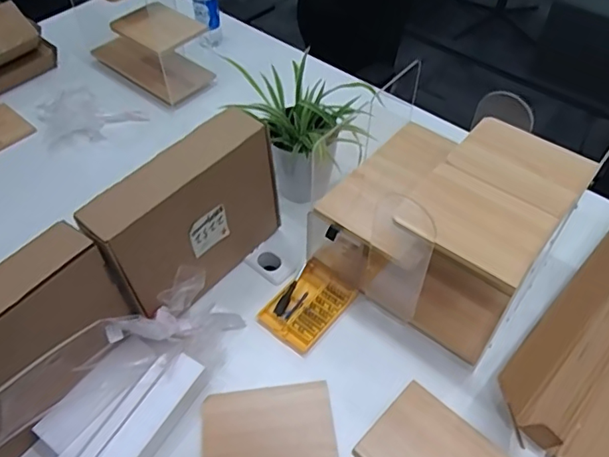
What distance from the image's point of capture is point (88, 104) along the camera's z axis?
51.92 inches

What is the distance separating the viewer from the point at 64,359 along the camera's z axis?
75.1 centimetres

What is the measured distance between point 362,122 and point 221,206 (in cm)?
32.9

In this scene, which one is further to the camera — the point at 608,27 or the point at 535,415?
the point at 608,27

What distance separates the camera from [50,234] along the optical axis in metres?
0.708

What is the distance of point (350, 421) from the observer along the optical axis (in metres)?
0.823

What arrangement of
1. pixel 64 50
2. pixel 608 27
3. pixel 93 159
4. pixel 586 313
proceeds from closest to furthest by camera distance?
pixel 586 313 < pixel 93 159 < pixel 64 50 < pixel 608 27

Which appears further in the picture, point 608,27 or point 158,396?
point 608,27

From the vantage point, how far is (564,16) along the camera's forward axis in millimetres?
2278

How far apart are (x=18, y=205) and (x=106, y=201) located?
1.640 ft

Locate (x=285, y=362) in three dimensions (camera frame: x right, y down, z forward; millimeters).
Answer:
(-31, 226, 884)

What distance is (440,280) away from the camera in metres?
0.887

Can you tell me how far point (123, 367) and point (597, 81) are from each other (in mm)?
2237

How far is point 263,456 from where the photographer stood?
76.5cm

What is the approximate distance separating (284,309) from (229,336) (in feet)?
0.352

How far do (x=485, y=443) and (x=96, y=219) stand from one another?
0.642 metres

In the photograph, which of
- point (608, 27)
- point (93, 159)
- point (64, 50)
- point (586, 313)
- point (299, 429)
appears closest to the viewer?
point (299, 429)

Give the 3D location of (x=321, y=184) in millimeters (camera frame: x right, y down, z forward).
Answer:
(35, -87, 1055)

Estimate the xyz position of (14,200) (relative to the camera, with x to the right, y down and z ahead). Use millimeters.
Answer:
(-625, -59, 1130)

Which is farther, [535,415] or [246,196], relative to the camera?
[246,196]

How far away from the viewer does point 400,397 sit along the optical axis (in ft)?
2.680

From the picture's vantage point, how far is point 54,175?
1.231 m

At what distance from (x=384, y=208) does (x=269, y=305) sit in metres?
0.301
